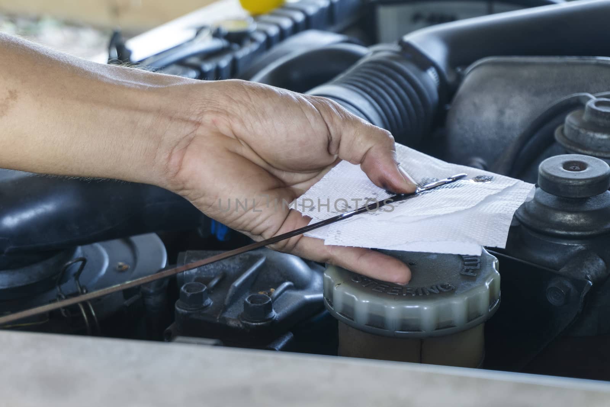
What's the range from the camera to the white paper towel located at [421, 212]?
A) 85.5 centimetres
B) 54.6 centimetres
B)
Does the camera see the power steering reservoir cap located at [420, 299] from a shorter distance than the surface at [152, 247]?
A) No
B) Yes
B)
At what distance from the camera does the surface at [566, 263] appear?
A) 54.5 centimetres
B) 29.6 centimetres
A)
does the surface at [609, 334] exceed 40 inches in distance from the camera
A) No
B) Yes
A)
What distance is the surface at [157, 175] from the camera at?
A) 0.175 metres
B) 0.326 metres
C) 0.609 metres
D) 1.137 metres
C)
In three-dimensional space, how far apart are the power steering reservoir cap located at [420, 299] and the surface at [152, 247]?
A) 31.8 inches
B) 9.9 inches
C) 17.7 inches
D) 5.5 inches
B)
